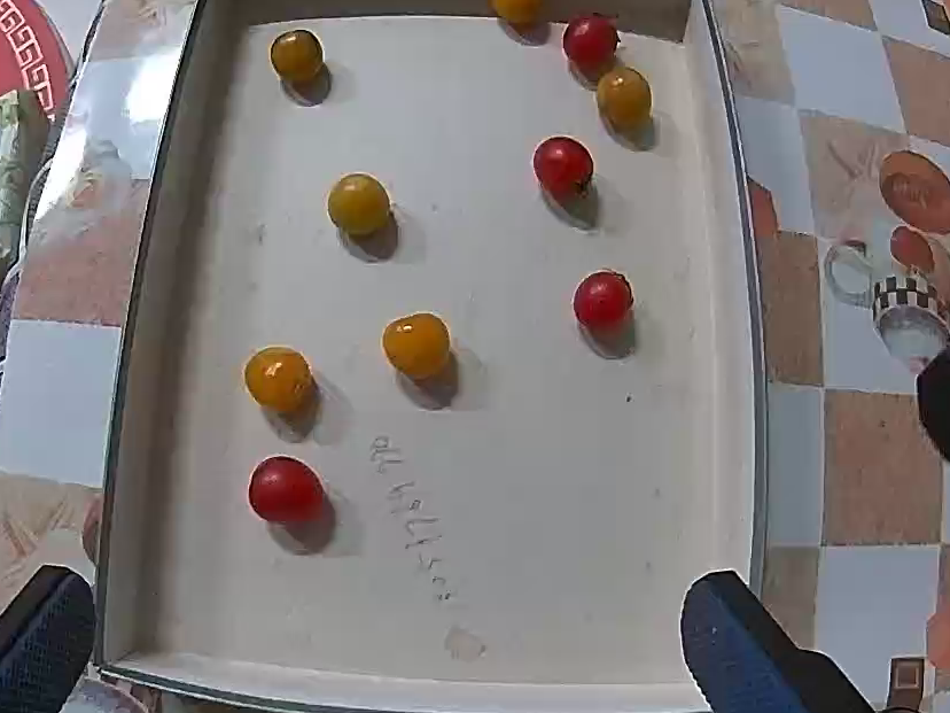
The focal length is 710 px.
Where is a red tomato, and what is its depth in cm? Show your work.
Position in the image: (285, 494)
Edges: (257, 465), (309, 517)
Apparent size = √((309 − 257)² + (517 − 465)²) = 74 px
Real size ≈ 2.3 cm
Depth = focal length × real size ÷ apparent size = 710 × 2.3 ÷ 74 = 22.1 cm
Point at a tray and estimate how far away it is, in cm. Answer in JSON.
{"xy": [571, 483], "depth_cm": 23.2}
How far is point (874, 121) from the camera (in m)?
0.26
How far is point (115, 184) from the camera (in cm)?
27.3
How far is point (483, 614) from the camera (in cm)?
22.5
